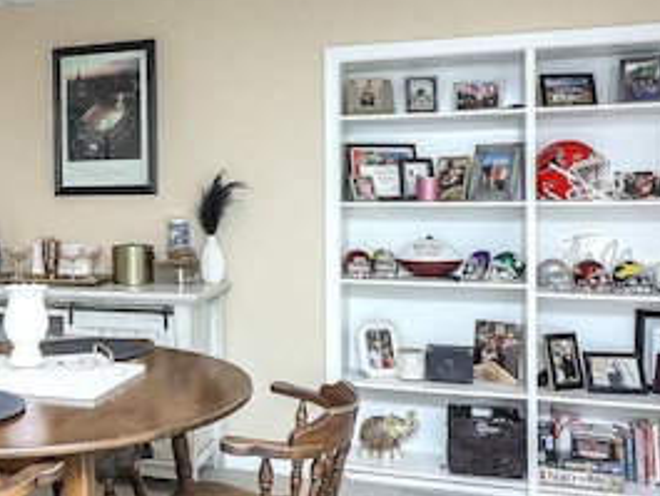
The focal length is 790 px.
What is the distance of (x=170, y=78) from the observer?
4.01 metres

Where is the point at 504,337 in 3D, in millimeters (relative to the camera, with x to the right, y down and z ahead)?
(785, 421, 4014)

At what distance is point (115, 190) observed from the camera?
160 inches

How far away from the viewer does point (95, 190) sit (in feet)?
13.4

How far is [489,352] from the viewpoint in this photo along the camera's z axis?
4.00 meters

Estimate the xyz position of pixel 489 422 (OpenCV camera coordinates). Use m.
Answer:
(0.68, 0.79, 3.83)

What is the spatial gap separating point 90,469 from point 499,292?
2.70 meters

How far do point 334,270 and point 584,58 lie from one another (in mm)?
1494

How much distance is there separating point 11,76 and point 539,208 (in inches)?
111

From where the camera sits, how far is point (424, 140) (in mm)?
4078

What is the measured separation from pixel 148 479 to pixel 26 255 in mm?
1363

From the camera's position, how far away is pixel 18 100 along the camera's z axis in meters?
4.14

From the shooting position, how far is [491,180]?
392 cm

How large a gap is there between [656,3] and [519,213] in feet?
3.42

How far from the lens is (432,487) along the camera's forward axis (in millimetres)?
3837

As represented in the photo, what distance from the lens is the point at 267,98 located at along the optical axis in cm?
395

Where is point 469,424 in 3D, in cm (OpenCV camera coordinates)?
(60, 80, 382)

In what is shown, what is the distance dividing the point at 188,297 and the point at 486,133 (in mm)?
1674
